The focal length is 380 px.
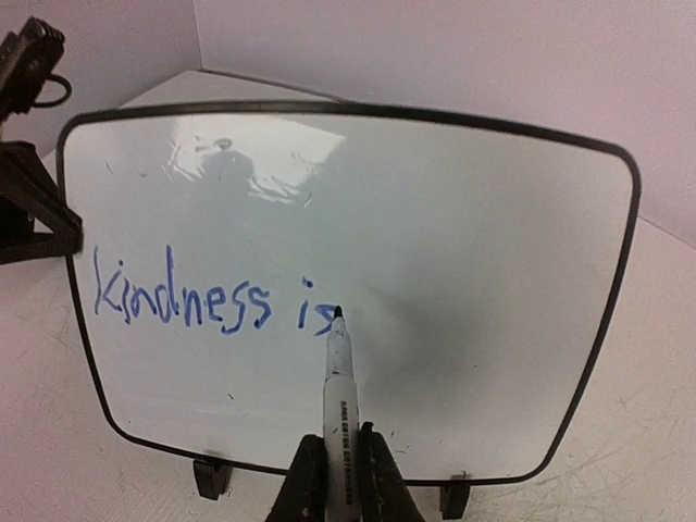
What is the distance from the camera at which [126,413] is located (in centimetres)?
20.0

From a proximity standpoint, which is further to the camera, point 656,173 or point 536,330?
point 656,173

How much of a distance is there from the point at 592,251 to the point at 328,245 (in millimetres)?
121

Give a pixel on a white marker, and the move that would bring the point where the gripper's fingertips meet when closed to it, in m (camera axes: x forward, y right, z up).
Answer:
[337,392], offset (0.006, -0.003, 0.016)

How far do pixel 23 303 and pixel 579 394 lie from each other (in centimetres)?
49.7

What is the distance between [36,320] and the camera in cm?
29.5

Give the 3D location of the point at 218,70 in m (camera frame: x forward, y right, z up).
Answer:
(0.739, -0.275, 0.435)

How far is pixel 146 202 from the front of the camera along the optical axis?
15.4 centimetres

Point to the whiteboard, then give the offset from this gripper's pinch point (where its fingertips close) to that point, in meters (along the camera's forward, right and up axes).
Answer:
(467,272), offset (0.061, 0.052, 0.047)

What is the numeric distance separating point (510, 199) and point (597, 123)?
0.416 m

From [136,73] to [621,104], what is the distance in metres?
0.848

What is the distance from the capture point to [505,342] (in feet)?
0.540

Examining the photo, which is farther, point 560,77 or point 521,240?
point 560,77

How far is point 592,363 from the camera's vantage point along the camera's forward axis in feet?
0.539

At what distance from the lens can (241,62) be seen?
2.252 feet

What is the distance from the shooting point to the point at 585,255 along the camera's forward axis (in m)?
0.147

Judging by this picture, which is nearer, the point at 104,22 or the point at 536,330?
the point at 536,330

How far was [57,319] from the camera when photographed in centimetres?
29.8

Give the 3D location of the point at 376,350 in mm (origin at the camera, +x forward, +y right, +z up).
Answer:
(171, 17, -41)
